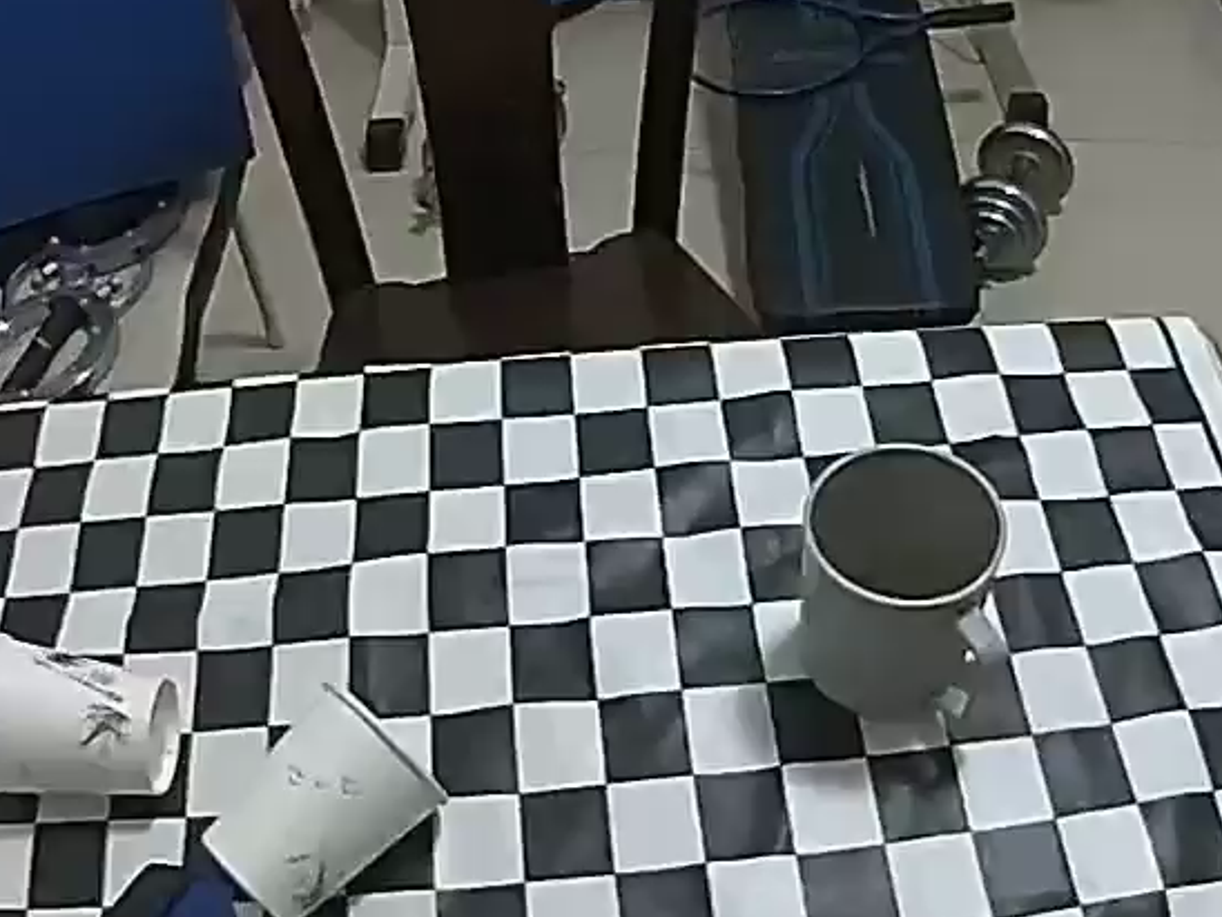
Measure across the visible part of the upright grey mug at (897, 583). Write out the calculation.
Actual size ≈ 11.9 cm
Edge pixels: (882, 728), (913, 446)
Size in pixels = √((913 − 882)² + (728 − 446)²) = 284 px
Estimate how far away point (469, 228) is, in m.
1.146
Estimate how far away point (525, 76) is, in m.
1.072
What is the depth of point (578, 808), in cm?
55.1
